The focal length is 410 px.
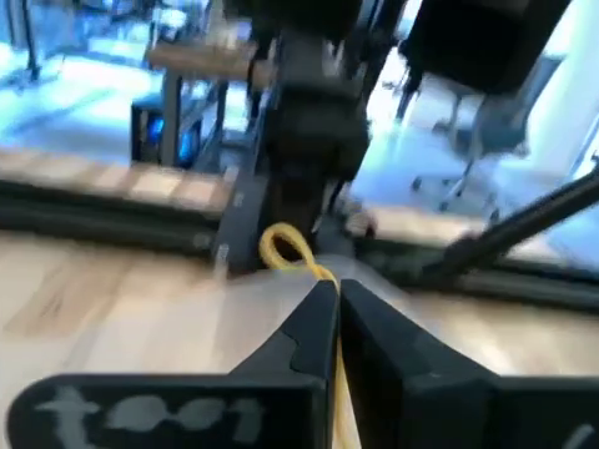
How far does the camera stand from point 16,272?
1.011 feet

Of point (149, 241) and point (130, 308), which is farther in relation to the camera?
point (149, 241)

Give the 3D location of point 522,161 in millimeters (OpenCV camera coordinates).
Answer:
(1895, -536, 3396)

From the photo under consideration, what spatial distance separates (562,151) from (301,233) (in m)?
3.65

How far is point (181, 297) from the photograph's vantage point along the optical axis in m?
0.31

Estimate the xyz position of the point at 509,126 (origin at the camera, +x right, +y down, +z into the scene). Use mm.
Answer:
(1365, -636, 2596)

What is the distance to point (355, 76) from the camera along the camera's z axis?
31.2cm

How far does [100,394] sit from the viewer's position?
0.115 feet

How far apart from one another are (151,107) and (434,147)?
2.38 metres

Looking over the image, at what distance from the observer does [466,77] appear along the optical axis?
131 millimetres

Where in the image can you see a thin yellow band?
[285, 246]

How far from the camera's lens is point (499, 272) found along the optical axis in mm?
392

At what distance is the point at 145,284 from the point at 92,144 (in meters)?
2.33

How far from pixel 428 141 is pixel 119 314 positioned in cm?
355.2

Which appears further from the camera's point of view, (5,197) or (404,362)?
(5,197)

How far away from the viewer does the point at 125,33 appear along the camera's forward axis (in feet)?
10.83

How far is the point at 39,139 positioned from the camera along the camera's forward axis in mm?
2258

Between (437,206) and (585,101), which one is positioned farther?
(585,101)
